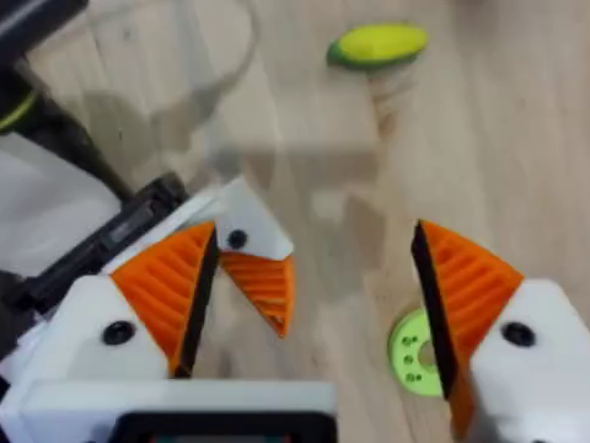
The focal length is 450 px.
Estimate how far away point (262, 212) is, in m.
0.252
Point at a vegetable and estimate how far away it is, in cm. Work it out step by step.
Location: (376, 46)
Edges: (328, 49), (425, 45)
Size in pixels = √((425 − 328)² + (49 − 45)²) = 97 px
True size ≈ 8.8 cm
Distance = focal length × true size ÷ size in pixels = 450 × 8.8 ÷ 97 = 40.8 cm
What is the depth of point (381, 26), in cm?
39.4
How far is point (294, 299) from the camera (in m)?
0.449
